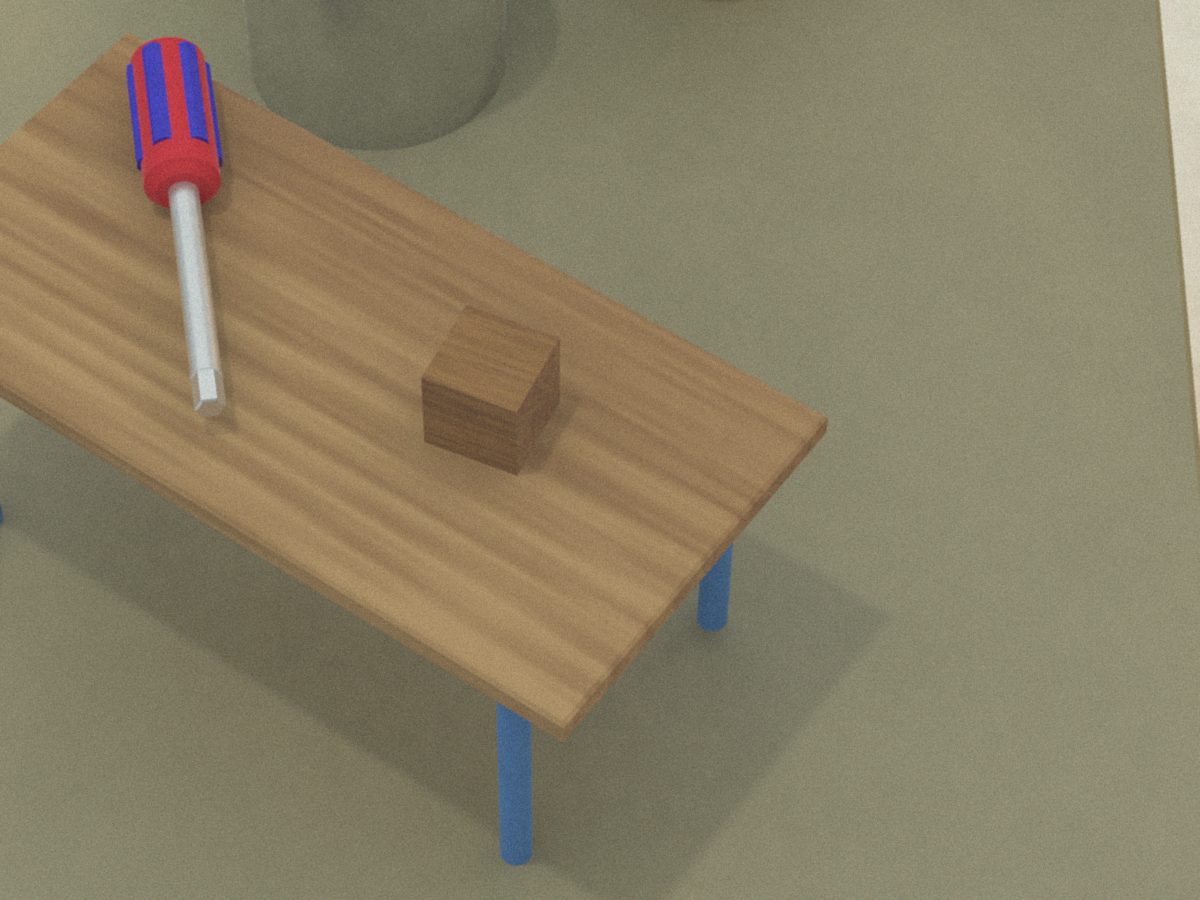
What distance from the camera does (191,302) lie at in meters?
0.814

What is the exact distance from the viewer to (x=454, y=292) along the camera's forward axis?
2.741ft

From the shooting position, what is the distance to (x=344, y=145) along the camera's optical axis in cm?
99.5

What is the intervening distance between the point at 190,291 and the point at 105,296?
0.030 meters

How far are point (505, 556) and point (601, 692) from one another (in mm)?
43

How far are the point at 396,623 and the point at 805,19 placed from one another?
13.19 inches

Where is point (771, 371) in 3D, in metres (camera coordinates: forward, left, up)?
(0.945, -0.050, 0.023)

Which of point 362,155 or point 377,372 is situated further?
point 362,155

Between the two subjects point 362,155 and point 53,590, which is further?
point 362,155

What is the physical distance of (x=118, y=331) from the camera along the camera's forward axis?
2.711 feet

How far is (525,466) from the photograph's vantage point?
80.2 cm

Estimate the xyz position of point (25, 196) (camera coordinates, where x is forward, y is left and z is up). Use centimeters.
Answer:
(85.4, 15.2, 6.7)

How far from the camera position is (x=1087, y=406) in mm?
938

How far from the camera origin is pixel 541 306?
0.833 meters

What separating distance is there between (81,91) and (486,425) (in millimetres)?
170

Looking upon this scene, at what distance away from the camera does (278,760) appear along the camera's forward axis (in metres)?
0.862

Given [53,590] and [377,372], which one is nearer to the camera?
[377,372]

